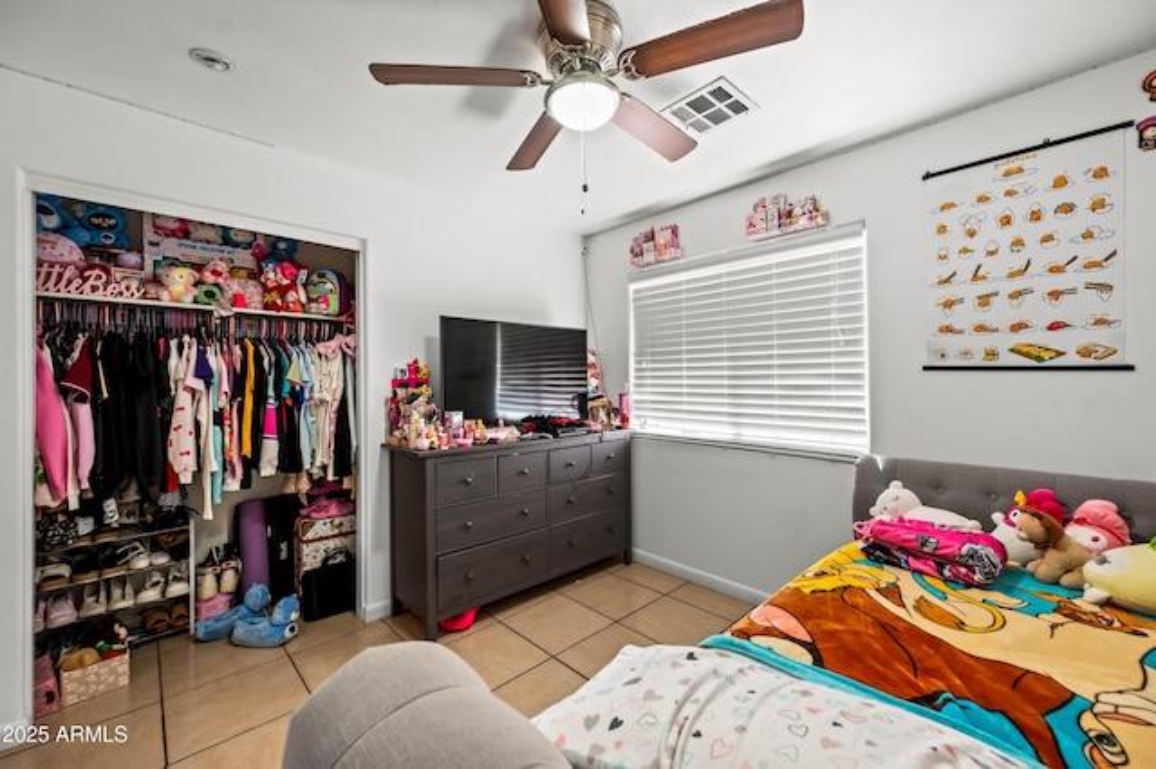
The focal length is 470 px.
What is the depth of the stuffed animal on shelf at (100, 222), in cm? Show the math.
Opposite edges: (71, 211), (126, 211)
Real size ≈ 26.6 cm
Size in pixels = 126 - 71 = 55 px
Distance = focal length * real size / size in pixels = 470 * 26.6 / 55 = 227.3 cm
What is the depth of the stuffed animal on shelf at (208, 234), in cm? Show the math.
Opposite edges: (188, 230), (222, 235)
Real size ≈ 19.4 cm
Size in pixels = sqrt((222 - 188)^2 + (235 - 230)^2) = 34 px
Distance = focal length * real size / size in pixels = 470 * 19.4 / 34 = 268.2 cm
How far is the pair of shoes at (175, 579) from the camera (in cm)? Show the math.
Opposite edges: (176, 564), (176, 597)
Real size ≈ 17.5 cm
Size in pixels = 597 - 564 = 33 px
Distance = focal length * real size / size in pixels = 470 * 17.5 / 33 = 249.2 cm
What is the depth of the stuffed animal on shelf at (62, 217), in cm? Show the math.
Opposite edges: (36, 216), (88, 233)
Real size ≈ 25.7 cm
Size in pixels = sqrt((88 - 36)^2 + (233 - 216)^2) = 55 px
Distance = focal length * real size / size in pixels = 470 * 25.7 / 55 = 219.6 cm
